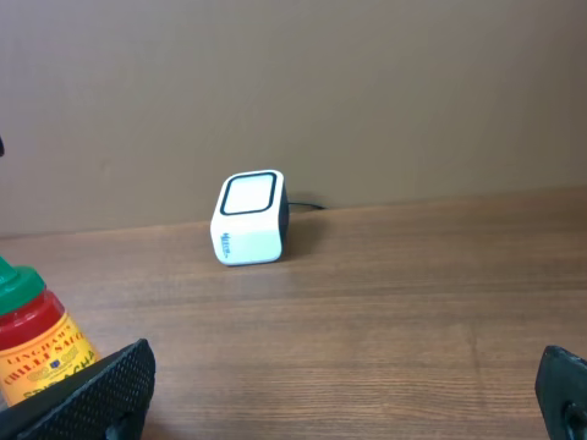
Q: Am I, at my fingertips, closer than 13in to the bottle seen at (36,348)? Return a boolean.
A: true
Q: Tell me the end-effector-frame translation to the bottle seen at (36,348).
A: left: 7.3in, down: 3.8in, forward: 4.2in
